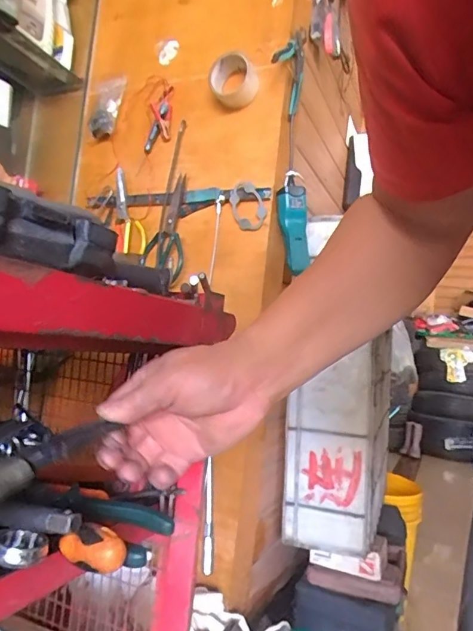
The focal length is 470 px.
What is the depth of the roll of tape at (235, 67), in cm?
92.0
